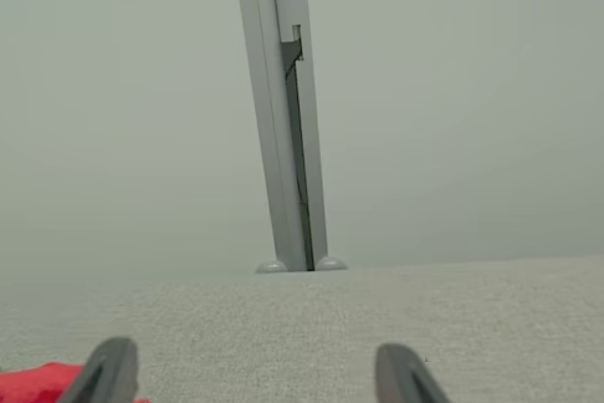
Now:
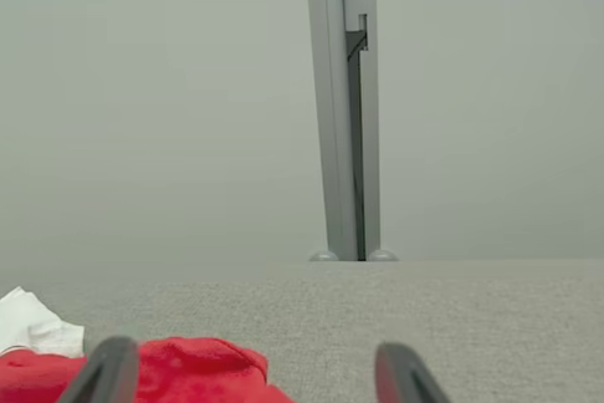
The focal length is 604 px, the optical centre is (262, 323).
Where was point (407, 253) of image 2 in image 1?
[355, 259]
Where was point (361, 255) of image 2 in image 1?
[309, 264]
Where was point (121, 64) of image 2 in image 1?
[56, 81]
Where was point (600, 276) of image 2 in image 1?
[530, 278]
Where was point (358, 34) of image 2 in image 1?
[294, 44]
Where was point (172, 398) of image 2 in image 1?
out of view
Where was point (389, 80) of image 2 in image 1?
[325, 89]
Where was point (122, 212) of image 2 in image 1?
[66, 230]
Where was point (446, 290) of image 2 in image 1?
[380, 299]
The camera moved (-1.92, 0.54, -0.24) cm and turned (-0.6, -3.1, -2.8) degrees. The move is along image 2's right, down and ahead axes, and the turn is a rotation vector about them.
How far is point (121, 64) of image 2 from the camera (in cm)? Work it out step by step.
Same point in image 1: (56, 81)
Lens distortion: small
Corrected for the turn = (56, 81) rotated by (0.6, 3.1, 2.8) degrees = (103, 69)
Parallax in x = 103 - 121 = -18 px
Pixels from centre = 103 - 262 = -159 px
Depth = (focal length * move right - pixels from centre * move ahead) / parallax = (604 * (-1.92) - (-159) * (-0.24)) / (-18) = (-1159.68 - 38.16) / (-18) = -1197.84 / (-18) = 66.5 cm
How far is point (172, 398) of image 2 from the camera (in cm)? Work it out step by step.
Same point in image 1: out of view, so can't triangulate
Depth ≈ 25.7 cm
